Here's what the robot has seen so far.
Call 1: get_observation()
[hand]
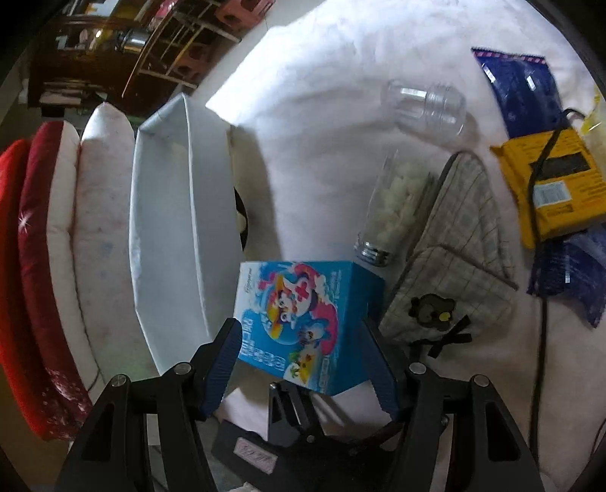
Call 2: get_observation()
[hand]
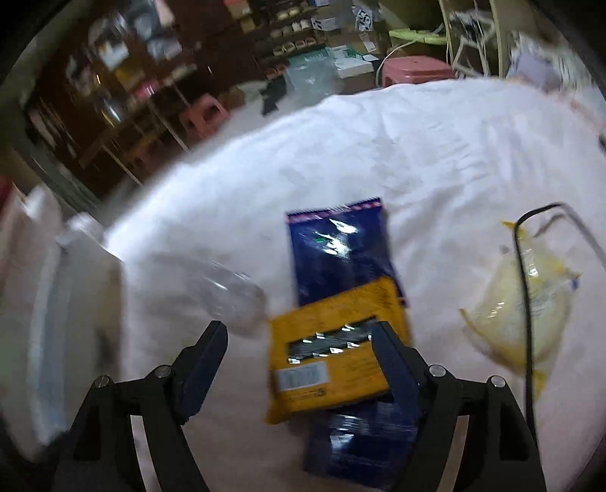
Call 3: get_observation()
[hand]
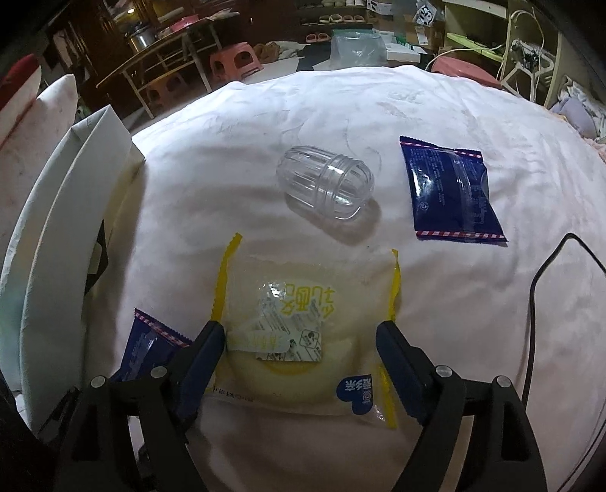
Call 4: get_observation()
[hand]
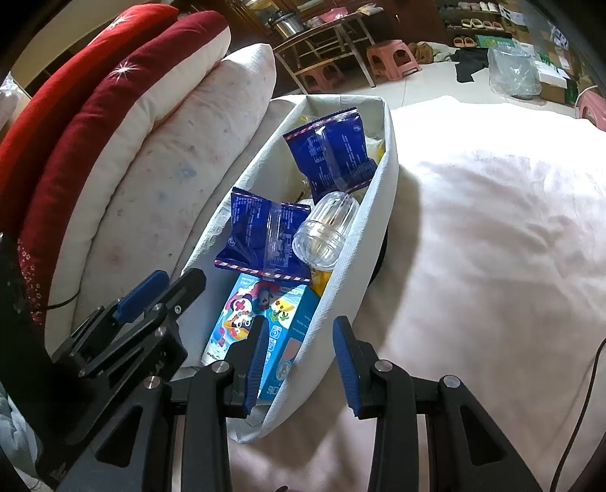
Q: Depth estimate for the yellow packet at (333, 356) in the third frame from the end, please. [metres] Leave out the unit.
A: 0.117
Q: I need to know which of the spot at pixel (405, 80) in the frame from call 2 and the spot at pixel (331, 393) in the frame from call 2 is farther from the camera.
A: spot at pixel (405, 80) in the frame from call 2
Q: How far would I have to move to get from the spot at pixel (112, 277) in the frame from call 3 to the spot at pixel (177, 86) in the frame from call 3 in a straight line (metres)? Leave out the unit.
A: 1.837
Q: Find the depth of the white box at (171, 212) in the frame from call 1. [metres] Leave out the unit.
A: 0.269
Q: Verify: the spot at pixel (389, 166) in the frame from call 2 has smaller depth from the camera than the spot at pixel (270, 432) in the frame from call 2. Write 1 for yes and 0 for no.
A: 0
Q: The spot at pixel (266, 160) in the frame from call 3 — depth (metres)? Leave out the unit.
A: 0.179
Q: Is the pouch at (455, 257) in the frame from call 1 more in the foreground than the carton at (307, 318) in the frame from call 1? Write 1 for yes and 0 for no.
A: 1
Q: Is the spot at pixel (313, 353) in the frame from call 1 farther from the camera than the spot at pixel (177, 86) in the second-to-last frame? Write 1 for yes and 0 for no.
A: 0
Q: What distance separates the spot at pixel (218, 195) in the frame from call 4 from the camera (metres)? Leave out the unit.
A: 0.272
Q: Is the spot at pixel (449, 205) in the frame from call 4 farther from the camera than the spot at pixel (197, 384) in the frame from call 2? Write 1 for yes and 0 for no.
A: 1
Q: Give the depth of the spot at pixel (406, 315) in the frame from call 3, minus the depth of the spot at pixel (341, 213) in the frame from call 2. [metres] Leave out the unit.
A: -0.056
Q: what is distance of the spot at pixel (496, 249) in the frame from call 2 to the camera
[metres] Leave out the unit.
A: 0.123
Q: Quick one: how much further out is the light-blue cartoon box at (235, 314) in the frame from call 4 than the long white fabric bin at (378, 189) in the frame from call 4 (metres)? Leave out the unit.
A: 0.056
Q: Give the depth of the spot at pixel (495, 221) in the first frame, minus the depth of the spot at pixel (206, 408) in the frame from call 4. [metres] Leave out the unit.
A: 0.024
